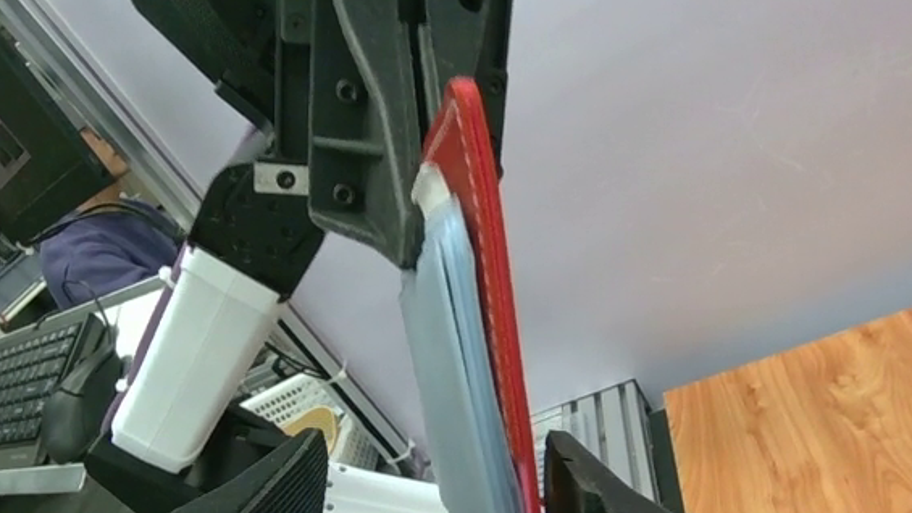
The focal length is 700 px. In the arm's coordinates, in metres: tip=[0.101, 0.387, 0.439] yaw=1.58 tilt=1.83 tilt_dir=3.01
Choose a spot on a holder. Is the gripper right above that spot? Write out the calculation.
Holder: pixel (496, 344)
Going straight down, the gripper lands: below the image
Gap right in the image ≈ 0.028 m
Gap up in the image ≈ -0.019 m (measured parallel to the ground, though from here the point appears above the landing spot)
Image right, in the arm's axes = (cos(yaw), sin(yaw)) = (cos(1.58), sin(1.58)) = (-0.009, 1.000)
Image up, in the arm's axes = (-sin(yaw), cos(yaw)) = (-1.000, -0.009)
Move = gap right × image right + gap up × image up = 0.028 × (-0.009, 1.000) + (-0.019) × (-1.000, -0.009) = (0.019, 0.028) m
New position = tip + move = (0.101, 0.387) + (0.019, 0.028) = (0.120, 0.415) m
Length of the move = √(0.019² + 0.028²) = 0.034 m
Lined up (within 0.02 m)? 0.034 ≥ 0.02, so no
